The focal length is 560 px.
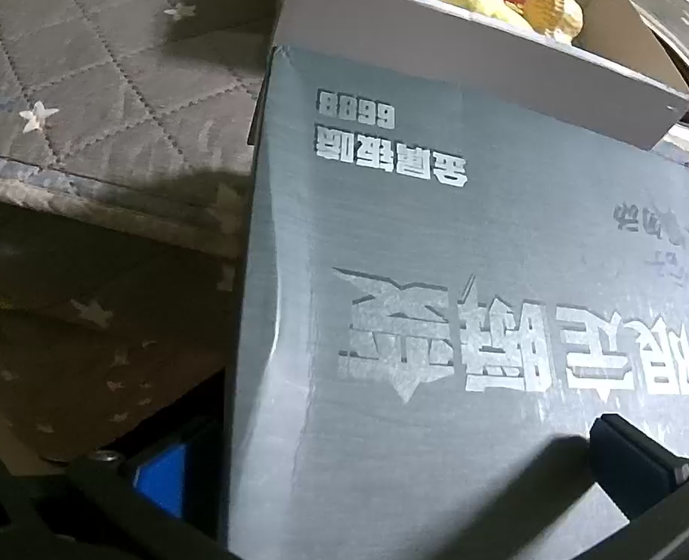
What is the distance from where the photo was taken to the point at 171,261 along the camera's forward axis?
245mm

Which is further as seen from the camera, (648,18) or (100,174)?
(648,18)

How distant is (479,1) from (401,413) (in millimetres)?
283

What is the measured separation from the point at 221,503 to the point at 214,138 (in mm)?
194

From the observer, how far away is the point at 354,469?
0.125 metres

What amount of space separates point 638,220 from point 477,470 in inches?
4.66

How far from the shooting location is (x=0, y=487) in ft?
0.249

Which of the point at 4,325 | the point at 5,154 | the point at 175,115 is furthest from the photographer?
the point at 4,325

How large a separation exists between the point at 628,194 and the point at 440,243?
91 millimetres

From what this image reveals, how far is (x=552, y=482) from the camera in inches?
5.32

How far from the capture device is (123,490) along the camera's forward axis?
0.083 metres

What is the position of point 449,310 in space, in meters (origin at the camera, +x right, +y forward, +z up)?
(0.028, 0.150, -0.008)

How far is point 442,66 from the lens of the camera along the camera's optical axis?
0.298 m

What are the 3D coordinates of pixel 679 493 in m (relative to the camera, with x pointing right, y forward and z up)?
(0.054, 0.075, -0.035)

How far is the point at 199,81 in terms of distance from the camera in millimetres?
283

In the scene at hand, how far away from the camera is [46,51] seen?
10.42 inches

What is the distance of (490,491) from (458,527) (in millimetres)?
13

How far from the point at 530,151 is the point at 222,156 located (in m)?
0.144

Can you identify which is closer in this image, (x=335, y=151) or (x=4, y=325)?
(x=335, y=151)

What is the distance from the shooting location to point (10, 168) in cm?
22.3

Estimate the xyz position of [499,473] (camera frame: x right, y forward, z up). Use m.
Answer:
(0.039, 0.133, -0.050)

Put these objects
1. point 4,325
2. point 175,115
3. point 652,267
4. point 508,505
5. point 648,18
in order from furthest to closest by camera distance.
point 648,18 → point 4,325 → point 175,115 → point 652,267 → point 508,505

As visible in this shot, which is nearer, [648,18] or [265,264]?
[265,264]
